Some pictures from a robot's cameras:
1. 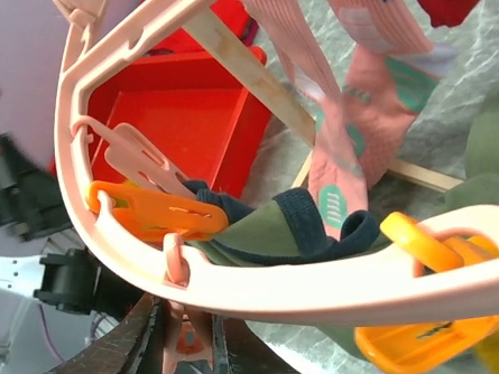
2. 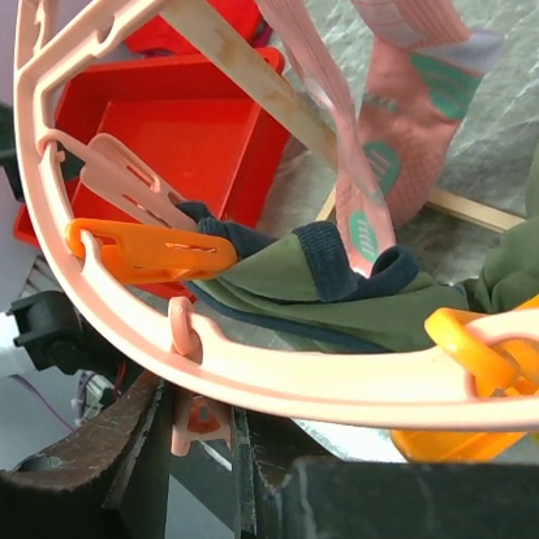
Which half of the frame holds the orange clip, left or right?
left

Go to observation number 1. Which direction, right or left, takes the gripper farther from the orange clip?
right

